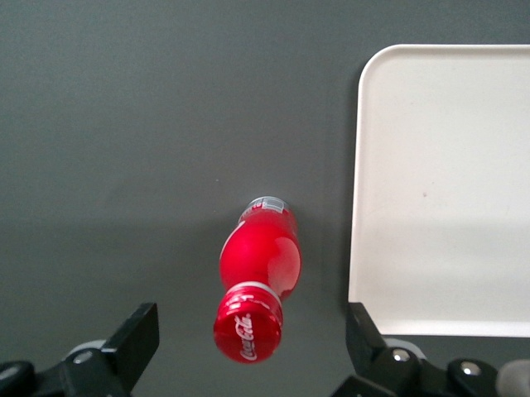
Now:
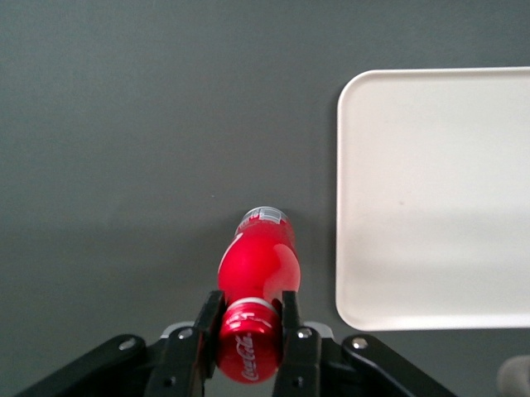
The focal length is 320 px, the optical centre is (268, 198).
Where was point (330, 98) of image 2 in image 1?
[350, 75]
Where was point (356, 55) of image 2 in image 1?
[381, 27]
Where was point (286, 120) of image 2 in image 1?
[300, 98]
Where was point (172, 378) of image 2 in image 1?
on the gripper
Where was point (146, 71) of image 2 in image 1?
[145, 39]
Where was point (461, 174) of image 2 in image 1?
[493, 165]
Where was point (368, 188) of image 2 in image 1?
[389, 178]
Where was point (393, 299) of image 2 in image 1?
[412, 303]
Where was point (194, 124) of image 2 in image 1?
[197, 100]
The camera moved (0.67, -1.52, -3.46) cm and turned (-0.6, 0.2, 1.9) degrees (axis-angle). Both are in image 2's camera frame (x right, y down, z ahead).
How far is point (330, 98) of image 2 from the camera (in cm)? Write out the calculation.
Same point in image 1: (350, 75)
Lens distortion: small
Corrected for the turn = (350, 75) rotated by (0.6, -0.2, -1.9) degrees = (345, 69)
Parallax in y = 69 - 98 = -29 px
Pixels from centre = 69 - 198 = -129 px
Depth = (focal length · move down - pixels from centre · move ahead) / parallax = (320 · (-1.52) - (-129) · (-3.46)) / (-29) = (-486.4 - 446.34) / (-29) = -932.74 / (-29) = 32.2 cm
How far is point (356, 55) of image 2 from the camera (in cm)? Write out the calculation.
Same point in image 1: (381, 27)
Lens distortion: small
Corrected for the turn = (381, 27) rotated by (0.6, -0.2, -1.9) degrees = (375, 19)
Parallax in y = 19 - 55 = -36 px
Pixels from centre = 19 - 198 = -179 px
Depth = (focal length · move down - pixels from centre · move ahead) / parallax = (320 · (-1.52) - (-179) · (-3.46)) / (-36) = (-486.4 - 619.34) / (-36) = -1105.74 / (-36) = 30.7 cm
